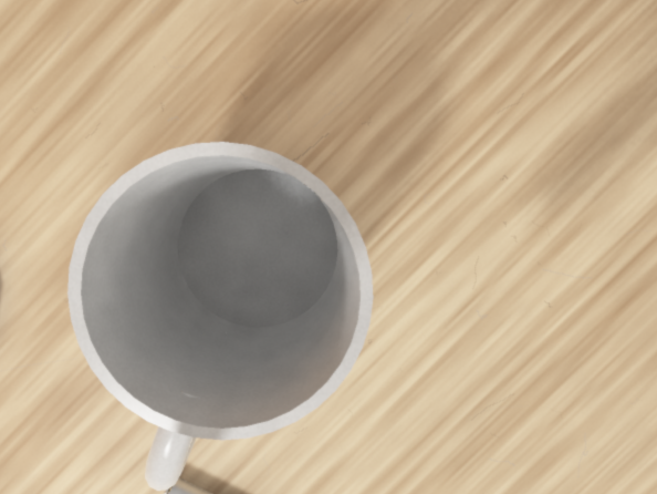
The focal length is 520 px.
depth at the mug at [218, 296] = 8 inches
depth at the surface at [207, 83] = 8 inches
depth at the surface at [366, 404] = 9 inches
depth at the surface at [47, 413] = 9 inches
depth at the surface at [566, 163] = 9 inches
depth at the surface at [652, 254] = 9 inches
